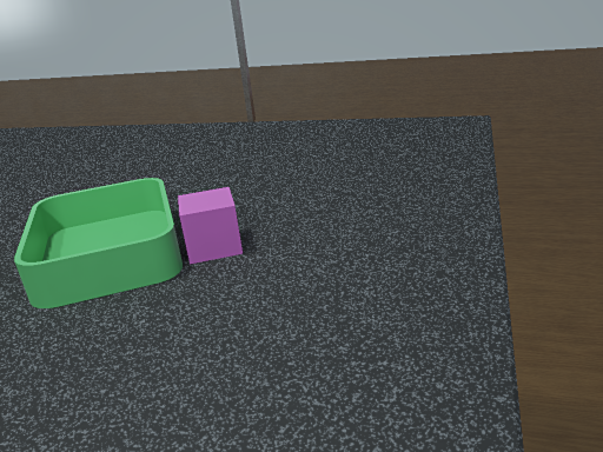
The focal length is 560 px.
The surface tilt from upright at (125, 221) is 89°.
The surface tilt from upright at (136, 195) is 0°.
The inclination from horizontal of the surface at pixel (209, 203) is 0°.
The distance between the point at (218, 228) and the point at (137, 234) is 8 centimetres.
